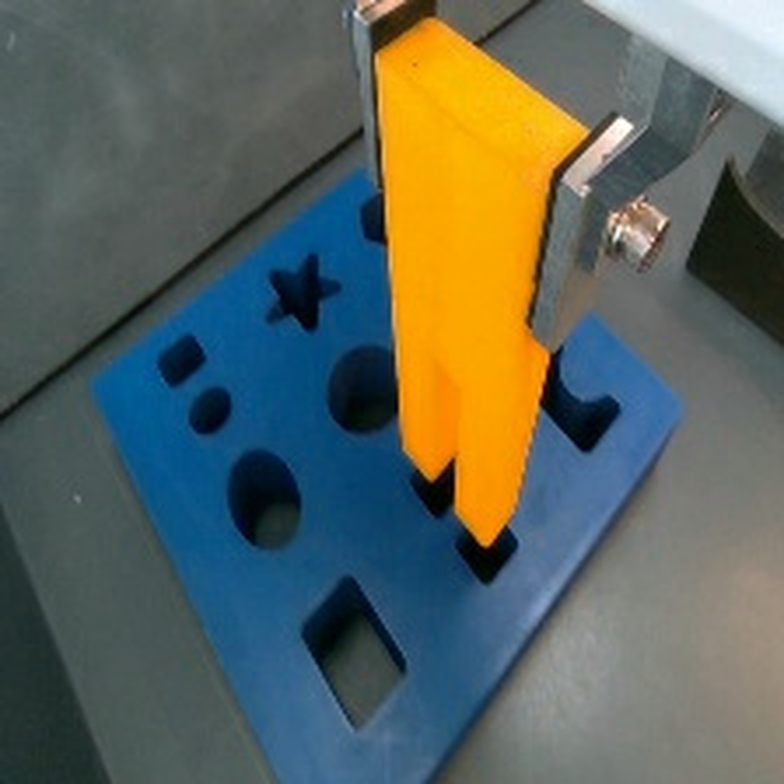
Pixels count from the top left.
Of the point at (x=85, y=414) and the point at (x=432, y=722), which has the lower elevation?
The point at (x=85, y=414) is lower.
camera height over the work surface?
The camera is at 29.5cm.
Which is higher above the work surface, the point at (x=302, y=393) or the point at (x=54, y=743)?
The point at (x=302, y=393) is higher.
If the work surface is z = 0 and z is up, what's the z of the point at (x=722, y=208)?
Its height is 4.9cm.
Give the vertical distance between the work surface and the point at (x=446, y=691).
It's 4.9cm up.
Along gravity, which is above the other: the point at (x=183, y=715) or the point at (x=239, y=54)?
The point at (x=239, y=54) is higher.
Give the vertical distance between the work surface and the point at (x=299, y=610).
It's 4.9cm up.
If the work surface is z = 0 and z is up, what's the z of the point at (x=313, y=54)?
It's 4.6cm up.
